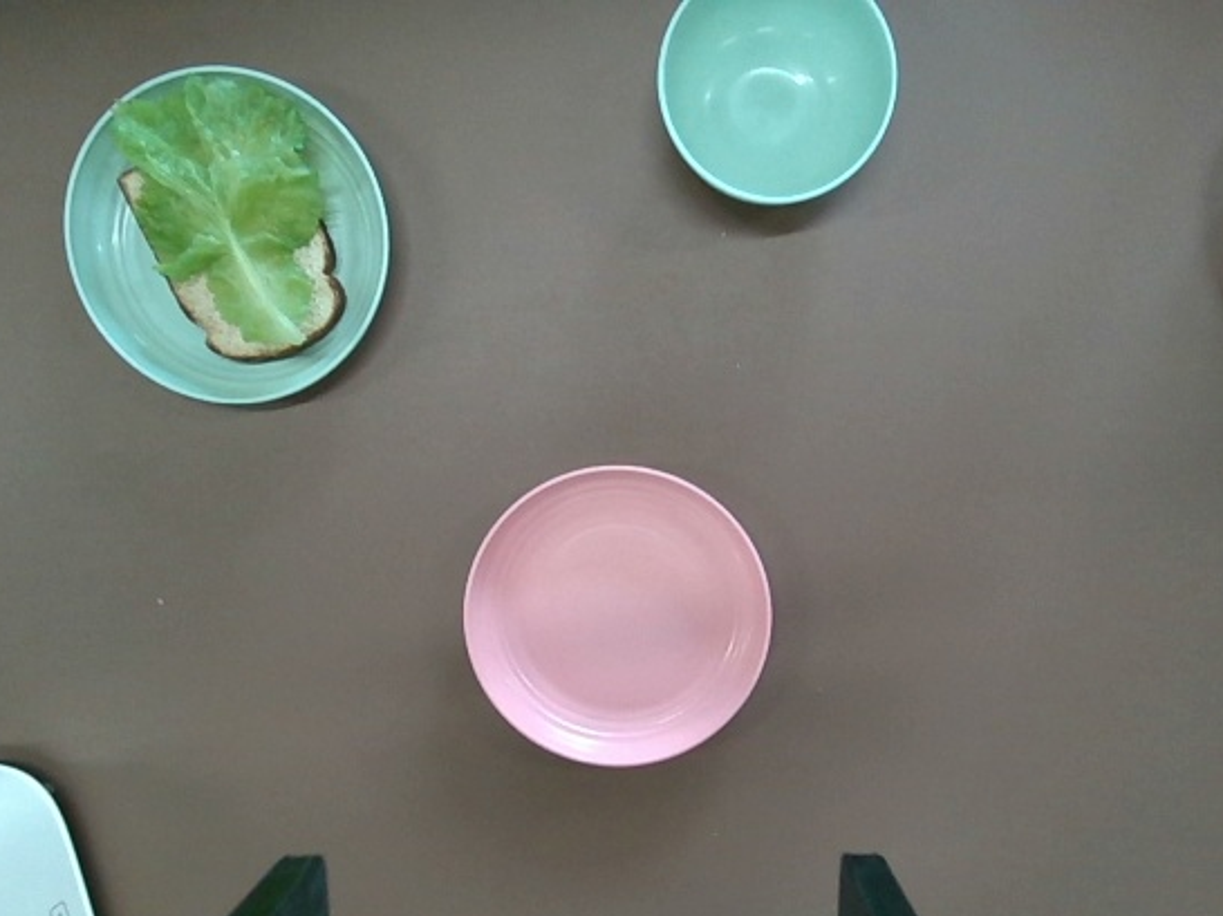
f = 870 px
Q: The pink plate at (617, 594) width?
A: Around 19.7 cm.
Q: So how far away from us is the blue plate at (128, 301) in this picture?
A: Around 54.5 cm.
